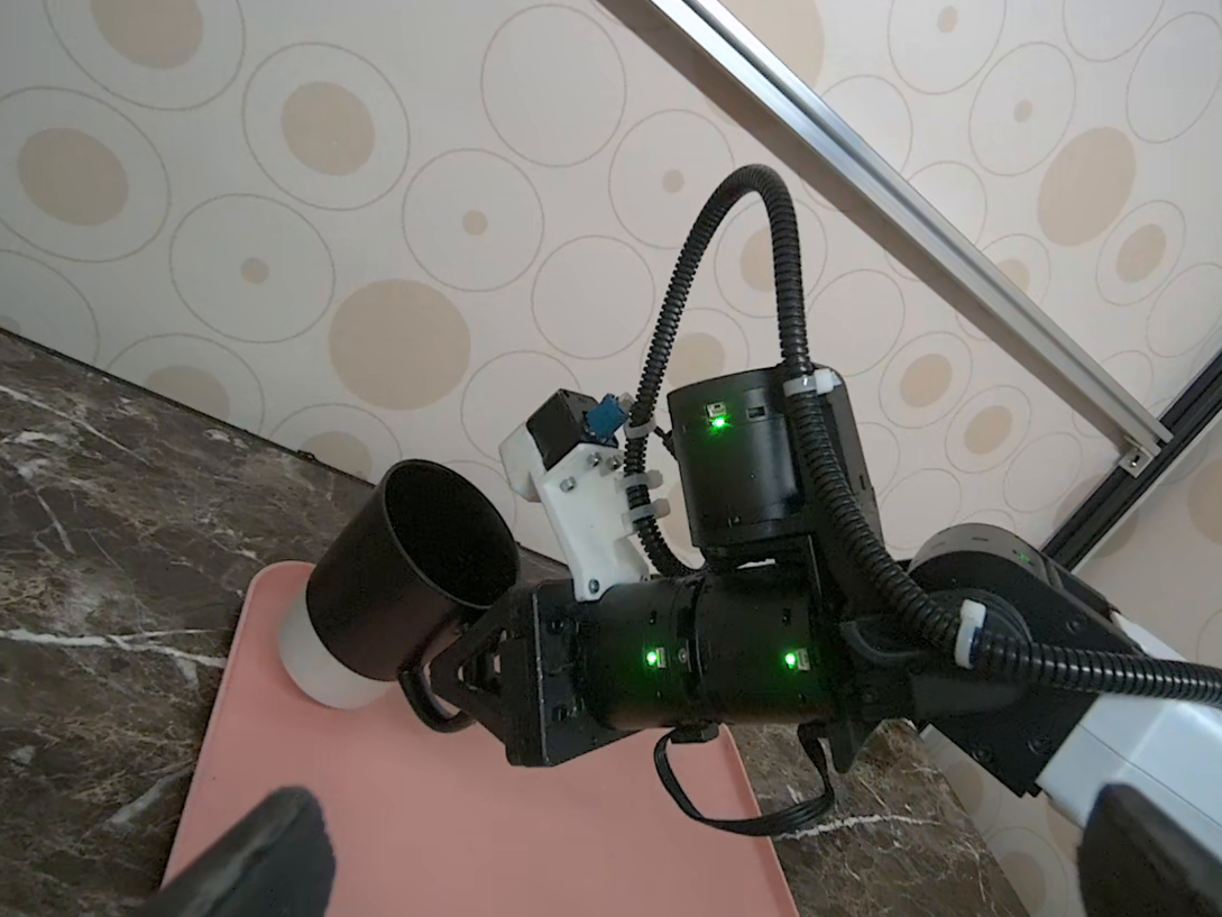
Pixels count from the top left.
1. In the real world, how wide is the matte black tapered mug? Report lengths in mm. A rough figure will do. Say it as you would aloud.
sixty-seven millimetres
2. Work out how far the matte black tapered mug is from the camera's viewpoint. Report lengths in mm. A rough figure will do. Say it as you would aloud.
three hundred sixty-four millimetres
